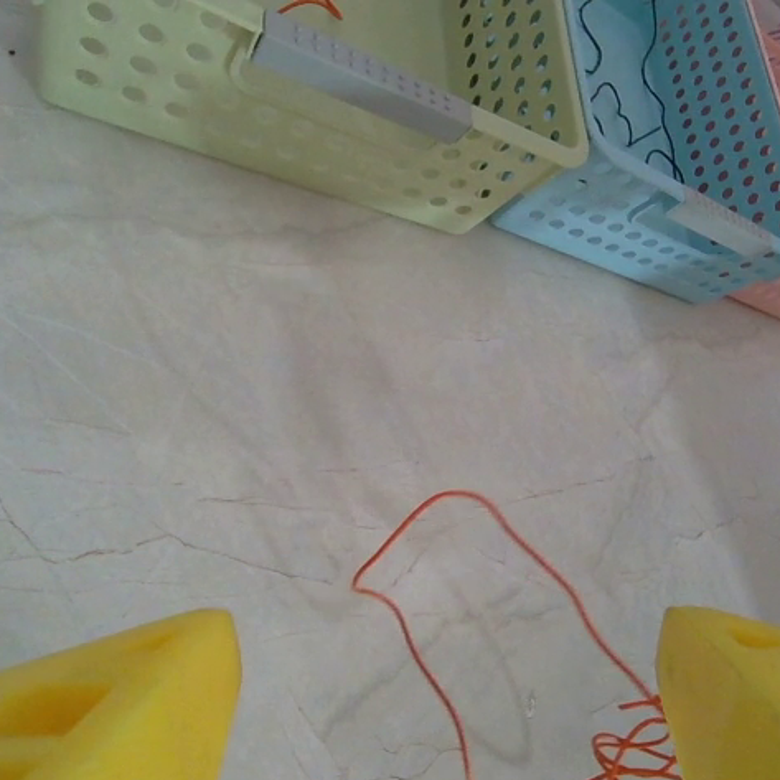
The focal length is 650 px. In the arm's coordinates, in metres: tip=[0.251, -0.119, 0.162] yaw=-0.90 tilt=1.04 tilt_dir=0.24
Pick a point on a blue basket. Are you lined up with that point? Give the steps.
Blue basket: pixel (685, 202)
Spot straight below the gripper: (174, 677)
Offset right in the image ≈ 0.180 m
Offset up in the image ≈ 0.211 m
Image right, in the arm's axes = (cos(yaw), sin(yaw)) = (cos(-0.90), sin(-0.90)) = (0.622, -0.783)
Image up, in the arm's axes = (-sin(yaw), cos(yaw)) = (0.783, 0.622)
Move = offset right × image right + offset up × image up = 0.180 × (0.622, -0.783) + 0.211 × (0.783, 0.622) = (0.277, -0.010) m
Target = tip + move = (0.251, -0.119) + (0.277, -0.010) = (0.528, -0.129) m
Distance to move = √(0.277² + (-0.010)²) = 0.277 m
Lined up (within 0.02 m)? 0.277 ≥ 0.02, so no
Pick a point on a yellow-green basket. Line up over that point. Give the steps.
Yellow-green basket: pixel (424, 111)
Spot straight below the gripper: (174, 677)
Offset right in the image ≈ 0.033 m
Offset up in the image ≈ 0.181 m
Image right, in the arm's axes = (cos(yaw), sin(yaw)) = (cos(-0.90), sin(-0.90)) = (0.622, -0.783)
Image up, in the arm's axes = (-sin(yaw), cos(yaw)) = (0.783, 0.622)
Move = offset right × image right + offset up × image up = 0.033 × (0.622, -0.783) + 0.181 × (0.783, 0.622) = (0.162, 0.087) m
Target = tip + move = (0.251, -0.119) + (0.162, 0.087) = (0.413, -0.032) m
Distance to move = √(0.162² + 0.087²) = 0.184 m
Already lined up (within 0.02 m)? 0.184 ≥ 0.02, so no
